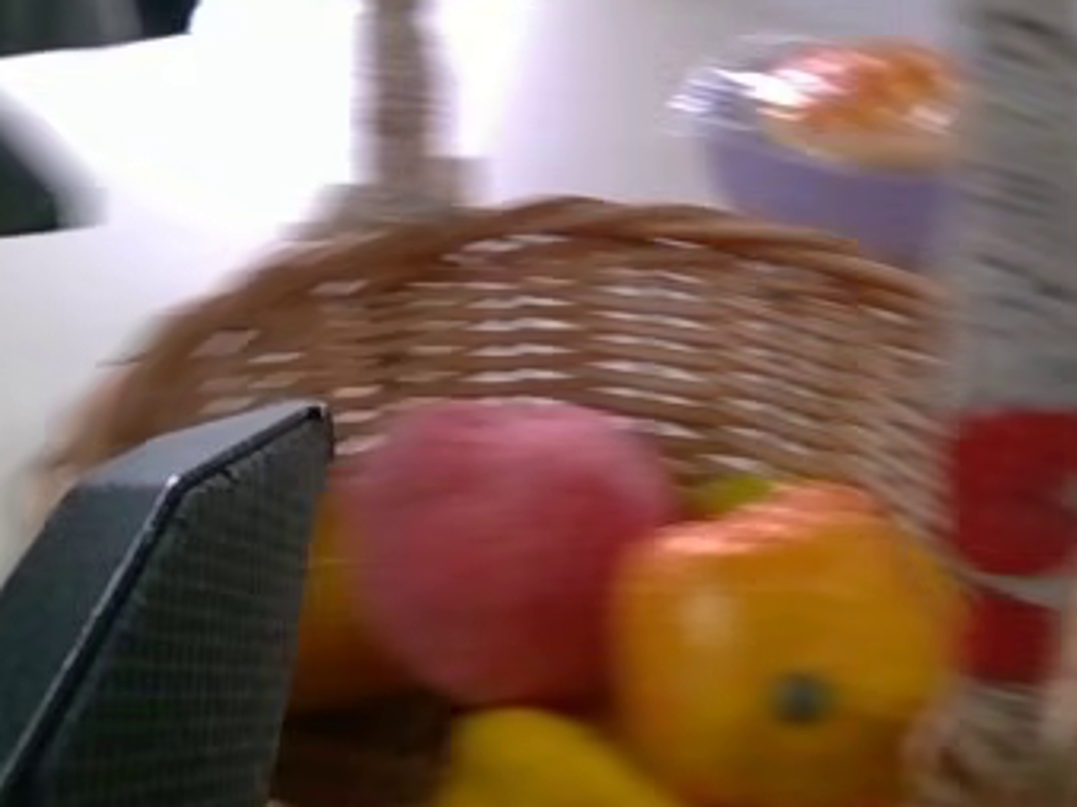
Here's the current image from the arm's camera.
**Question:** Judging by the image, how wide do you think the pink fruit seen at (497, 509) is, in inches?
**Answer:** About 2 inches.

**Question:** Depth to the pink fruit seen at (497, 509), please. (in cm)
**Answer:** About 22 centimeters.

